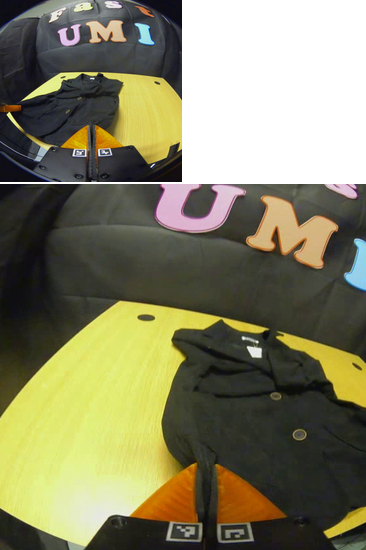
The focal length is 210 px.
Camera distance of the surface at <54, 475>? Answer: approximately 16.5 cm
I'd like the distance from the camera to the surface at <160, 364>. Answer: approximately 39.6 cm
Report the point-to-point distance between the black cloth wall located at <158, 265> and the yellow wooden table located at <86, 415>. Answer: approximately 62.8 cm
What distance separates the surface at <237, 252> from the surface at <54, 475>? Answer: approximately 82.1 cm
